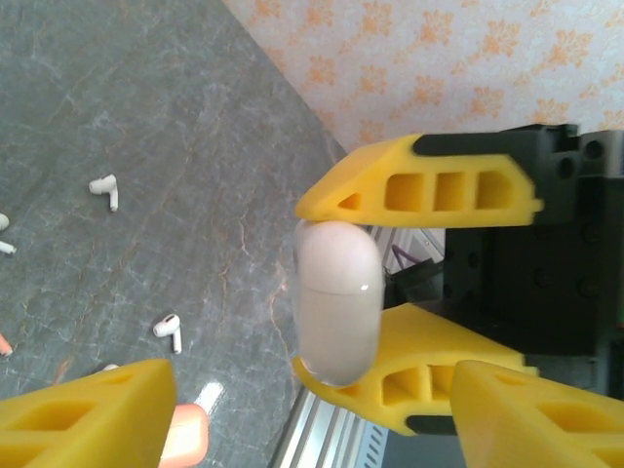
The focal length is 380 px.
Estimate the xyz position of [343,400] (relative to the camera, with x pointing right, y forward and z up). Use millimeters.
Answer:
(10, 110, -48)

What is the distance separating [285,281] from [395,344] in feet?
1.130

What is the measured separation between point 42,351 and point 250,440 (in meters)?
0.185

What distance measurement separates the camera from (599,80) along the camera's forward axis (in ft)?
1.815

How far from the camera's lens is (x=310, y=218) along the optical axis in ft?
0.359

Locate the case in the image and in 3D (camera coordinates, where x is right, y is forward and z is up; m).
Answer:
(336, 292), at (0.007, 0.090, -0.014)

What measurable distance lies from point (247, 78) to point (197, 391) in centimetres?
44.0

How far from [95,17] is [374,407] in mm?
491

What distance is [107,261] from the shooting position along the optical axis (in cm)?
32.0

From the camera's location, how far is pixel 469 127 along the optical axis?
0.648m

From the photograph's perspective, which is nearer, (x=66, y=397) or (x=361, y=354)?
(x=66, y=397)

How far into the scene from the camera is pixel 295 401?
0.394 metres

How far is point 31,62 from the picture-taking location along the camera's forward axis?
1.131 feet

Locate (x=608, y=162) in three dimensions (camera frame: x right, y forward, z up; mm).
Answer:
(91, 114, 22)

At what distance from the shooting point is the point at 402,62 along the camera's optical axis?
62.3 cm

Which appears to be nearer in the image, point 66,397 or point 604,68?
point 66,397

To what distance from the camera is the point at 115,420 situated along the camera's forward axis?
6.7 cm

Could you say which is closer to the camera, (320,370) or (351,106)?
(320,370)
